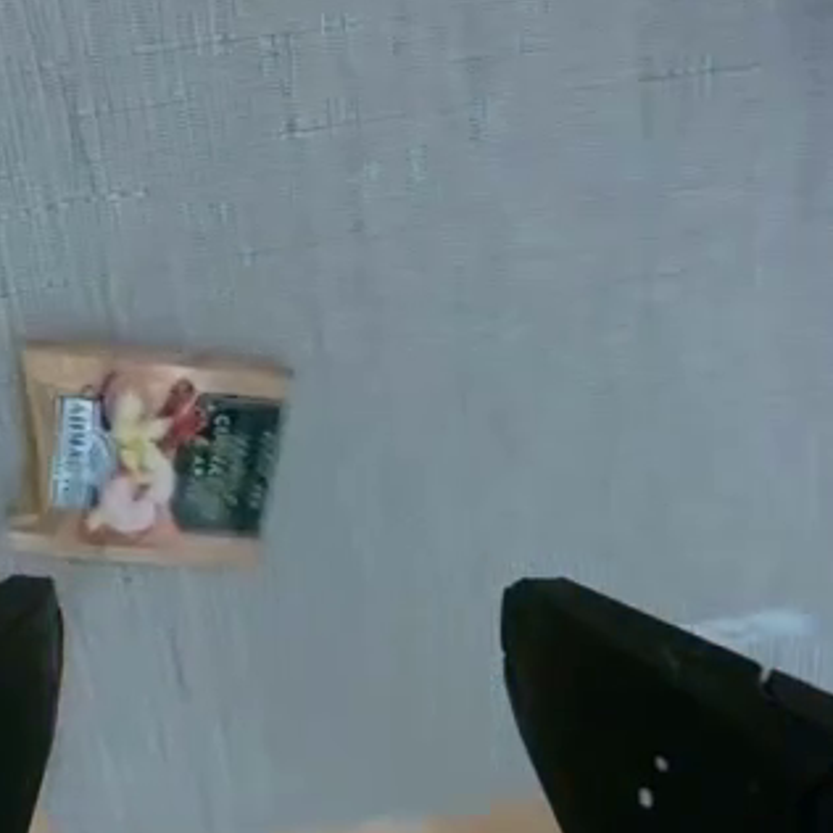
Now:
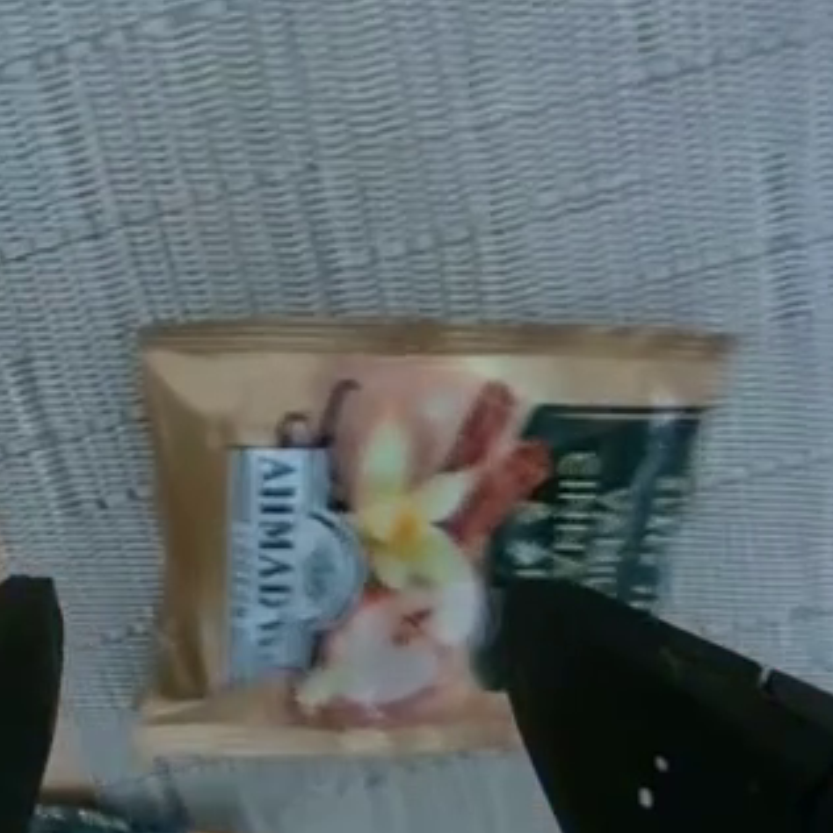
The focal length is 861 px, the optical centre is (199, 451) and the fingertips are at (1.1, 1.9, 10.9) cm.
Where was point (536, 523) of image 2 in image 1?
[202, 447]
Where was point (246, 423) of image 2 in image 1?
[65, 387]
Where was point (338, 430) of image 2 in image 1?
[107, 394]
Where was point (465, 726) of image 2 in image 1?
[170, 549]
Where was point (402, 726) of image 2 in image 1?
[137, 546]
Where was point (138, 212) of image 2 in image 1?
[25, 287]
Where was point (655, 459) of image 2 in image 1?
[259, 423]
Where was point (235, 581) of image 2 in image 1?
[56, 458]
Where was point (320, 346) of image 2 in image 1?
[102, 354]
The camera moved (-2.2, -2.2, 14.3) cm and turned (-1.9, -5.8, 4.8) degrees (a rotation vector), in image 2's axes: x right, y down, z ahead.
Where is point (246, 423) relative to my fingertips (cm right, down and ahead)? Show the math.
Same point in image 1: (65, 387)
Lens distortion: small
With the camera's turn undone = (65, 387) rotated by (1.9, 5.8, -4.8) degrees = (147, 367)
Disparity in x = 147 - 246 = -99 px
Pixels from centre = 147 - 199 = -52 px
Depth = (focal length * move right - pixels from centre * move ahead) / disparity = (861 * (-2.2) - (-52) * 14.3) / (-99) = (-1894.2 - (-743.6)) / (-99) = -1150.6 / (-99) = 11.6 cm
Right of the camera = (x - centre x) * depth / focal length = (246 - 199) * 11.6 / 861 = 0.6 cm
Down from the camera = (y - centre y) * depth / focal length = (423 - 451) * 11.6 / 861 = -0.4 cm
Offset = (right, down, depth) - fingertips = (0.6, -0.4, 11.6) - (1.1, 1.9, 10.9) = (-0.5, -2.3, 0.7) cm
If I closed now, would that point be between the fingertips? no
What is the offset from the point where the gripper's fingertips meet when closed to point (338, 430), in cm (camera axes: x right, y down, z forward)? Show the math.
Same point in image 1: (107, 394)
Lens distortion: small
With the camera's turn undone = (107, 394) rotated by (1.9, 5.8, -4.8) degrees = (189, 370)
Disparity in x = 189 - 338 = -149 px
Pixels from centre = 189 - 199 = -10 px
Depth = (focal length * move right - pixels from centre * move ahead) / disparity = (861 * (-2.2) - (-10) * 14.3) / (-149) = (-1894.2 - (-143)) / (-149) = -1751.2 / (-149) = 11.8 cm
Right of the camera = (x - centre x) * depth / focal length = (338 - 199) * 11.8 / 861 = 1.9 cm
Down from the camera = (y - centre y) * depth / focal length = (430 - 451) * 11.8 / 861 = -0.3 cm
Offset = (right, down, depth) - fingertips = (1.9, -0.3, 11.8) - (1.1, 1.9, 10.9) = (0.8, -2.2, 0.9) cm
If I closed now, would that point be between the fingertips? maybe
